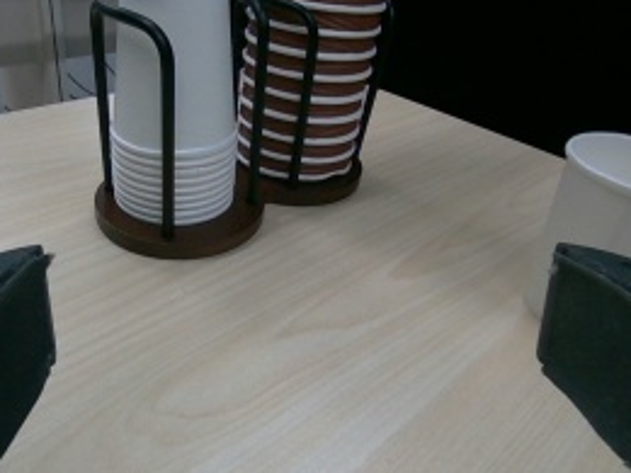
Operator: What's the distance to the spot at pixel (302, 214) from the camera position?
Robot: 0.355 meters
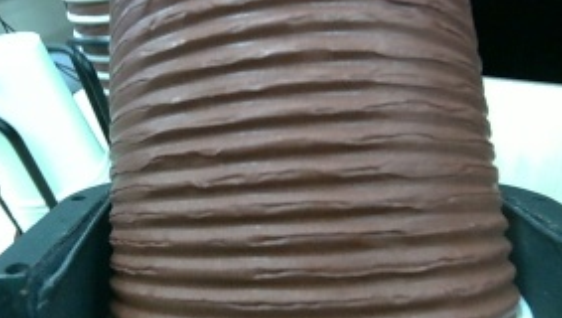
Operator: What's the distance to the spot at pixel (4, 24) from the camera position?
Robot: 1.438 meters
